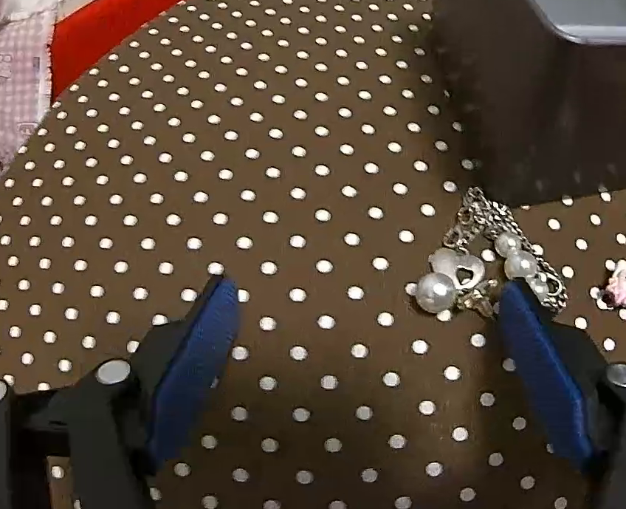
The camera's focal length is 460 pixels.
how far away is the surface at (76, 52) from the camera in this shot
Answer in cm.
85.9cm

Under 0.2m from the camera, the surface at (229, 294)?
yep

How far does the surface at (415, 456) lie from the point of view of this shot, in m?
0.107m

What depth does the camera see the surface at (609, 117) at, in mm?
98mm

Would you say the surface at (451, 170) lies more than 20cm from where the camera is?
nope

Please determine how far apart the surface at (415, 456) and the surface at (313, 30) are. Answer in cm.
16.9cm

